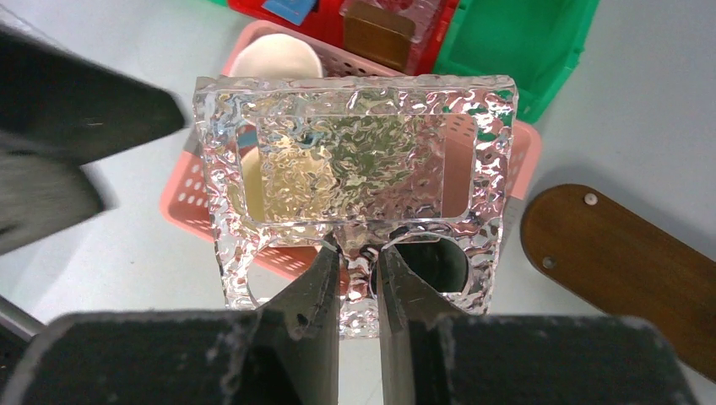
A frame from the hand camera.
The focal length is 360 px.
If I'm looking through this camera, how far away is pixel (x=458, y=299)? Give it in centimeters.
12.9

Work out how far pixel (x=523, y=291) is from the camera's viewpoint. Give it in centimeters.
38.1

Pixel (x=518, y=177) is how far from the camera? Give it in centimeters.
31.3

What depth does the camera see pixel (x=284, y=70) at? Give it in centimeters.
32.1

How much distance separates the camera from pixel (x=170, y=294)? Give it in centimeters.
39.8

